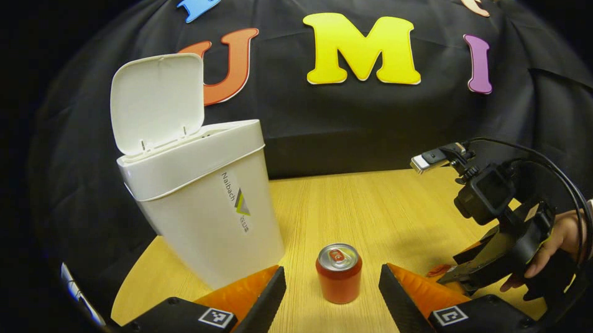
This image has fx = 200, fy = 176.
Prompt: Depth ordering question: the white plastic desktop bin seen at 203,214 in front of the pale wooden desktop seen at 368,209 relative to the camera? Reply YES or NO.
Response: YES

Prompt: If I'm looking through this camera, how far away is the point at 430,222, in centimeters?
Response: about 35.4cm

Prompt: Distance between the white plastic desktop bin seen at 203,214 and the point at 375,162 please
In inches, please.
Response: about 21.9in

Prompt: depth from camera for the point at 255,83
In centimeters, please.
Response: about 52.8cm

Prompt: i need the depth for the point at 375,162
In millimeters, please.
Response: about 614mm

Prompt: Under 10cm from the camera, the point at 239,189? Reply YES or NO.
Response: NO

